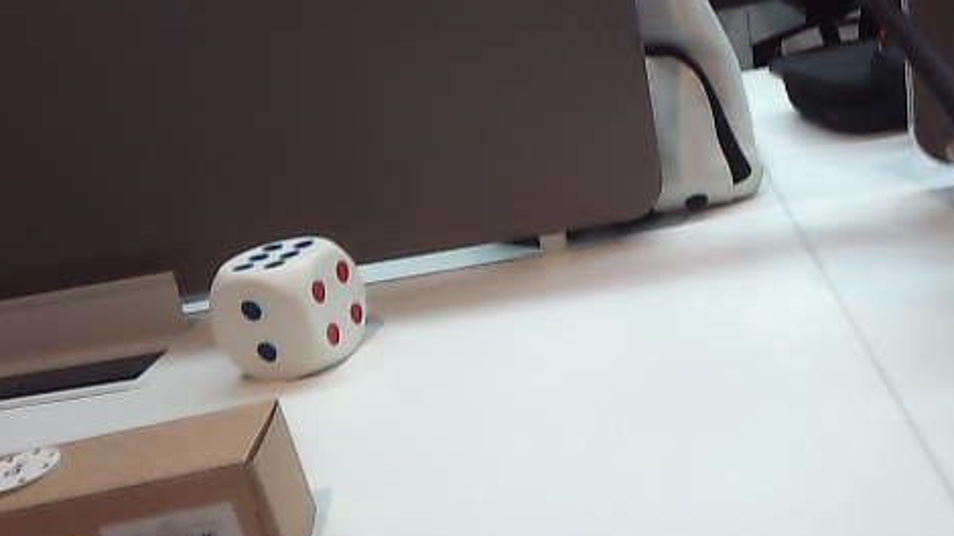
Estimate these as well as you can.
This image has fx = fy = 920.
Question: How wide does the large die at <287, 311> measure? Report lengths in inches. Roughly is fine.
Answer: 4 inches

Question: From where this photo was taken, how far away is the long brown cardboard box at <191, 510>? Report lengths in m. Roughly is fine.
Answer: 0.41 metres

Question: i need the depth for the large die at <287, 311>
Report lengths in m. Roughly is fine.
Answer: 0.63 metres

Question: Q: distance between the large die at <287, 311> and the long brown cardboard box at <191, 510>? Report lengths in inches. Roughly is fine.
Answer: 9 inches

